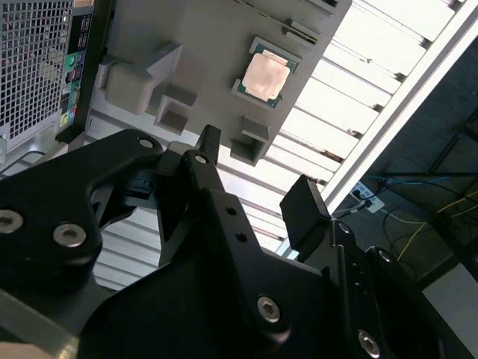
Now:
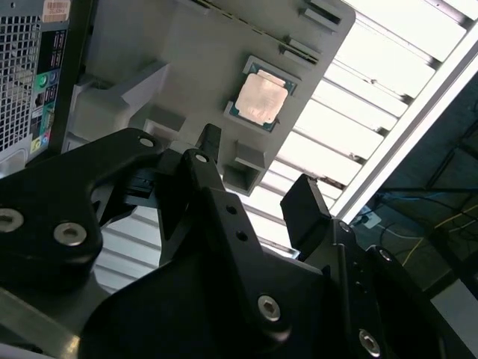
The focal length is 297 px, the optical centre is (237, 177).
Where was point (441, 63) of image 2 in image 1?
[432, 42]
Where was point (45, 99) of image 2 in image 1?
[73, 78]
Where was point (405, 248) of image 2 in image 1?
[408, 233]
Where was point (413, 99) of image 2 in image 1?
[405, 76]
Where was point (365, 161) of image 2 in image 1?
[362, 135]
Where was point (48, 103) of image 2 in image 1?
[75, 81]
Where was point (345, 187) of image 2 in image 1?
[343, 160]
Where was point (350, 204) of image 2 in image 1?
[348, 177]
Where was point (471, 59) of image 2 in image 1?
[459, 39]
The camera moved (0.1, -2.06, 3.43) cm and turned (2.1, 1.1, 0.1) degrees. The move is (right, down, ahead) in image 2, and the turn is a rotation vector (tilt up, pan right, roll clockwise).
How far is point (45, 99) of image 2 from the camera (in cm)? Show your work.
Match in image 1: (73, 78)
Lens distortion: small
With the camera's turn undone = (73, 78) rotated by (-2.1, -1.1, -0.1) degrees = (67, 89)
Parallax in x = 67 - 45 = 22 px
Pixels from centre = 67 - 237 = -170 px
Depth = (focal length * move right - pixels from centre * move ahead) / parallax = (297 * 0.1 - (-170) * 3.43) / 22 = (29.7 - (-583.1)) / 22 = 612.8 / 22 = 27.9 cm
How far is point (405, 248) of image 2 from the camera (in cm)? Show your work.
Match in image 1: (408, 233)
Lens distortion: small
With the camera's turn undone = (408, 233) rotated by (-2.1, -1.1, -0.1) degrees = (402, 243)
Parallax in y = 243 - 248 = -5 px, too small to triangulate
Depth by eye ≈ 146.3 cm
